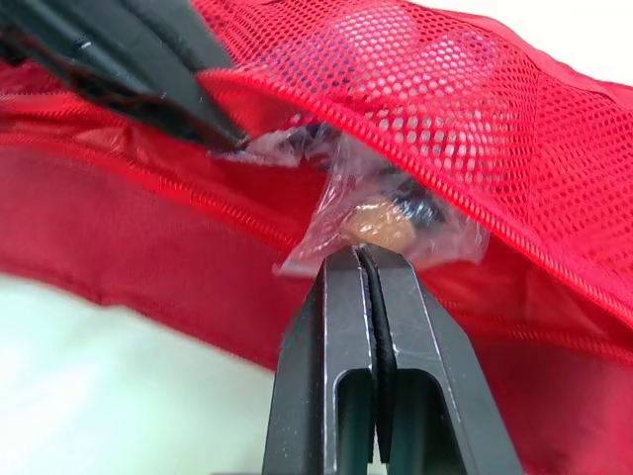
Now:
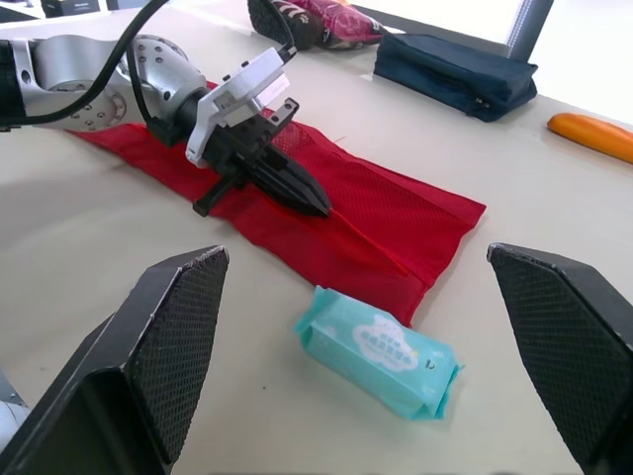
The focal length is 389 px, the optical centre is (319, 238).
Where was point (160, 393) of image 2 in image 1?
on the gripper
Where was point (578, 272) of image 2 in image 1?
on the gripper
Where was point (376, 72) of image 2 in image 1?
out of view
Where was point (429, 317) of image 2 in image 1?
out of view
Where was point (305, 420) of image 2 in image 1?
out of view
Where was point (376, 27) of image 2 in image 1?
out of view
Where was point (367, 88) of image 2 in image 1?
out of view
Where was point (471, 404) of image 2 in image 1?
out of view
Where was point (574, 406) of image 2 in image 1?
on the gripper
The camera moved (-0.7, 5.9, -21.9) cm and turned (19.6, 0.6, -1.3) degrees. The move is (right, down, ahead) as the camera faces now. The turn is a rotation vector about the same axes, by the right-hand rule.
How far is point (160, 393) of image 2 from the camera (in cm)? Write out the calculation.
Same point in image 1: it moves with the camera, so can't triangulate
Depth by eye ≈ 6.4 cm
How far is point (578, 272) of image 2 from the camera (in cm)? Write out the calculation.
Same point in image 1: it moves with the camera, so can't triangulate
Depth by eye ≈ 7.4 cm
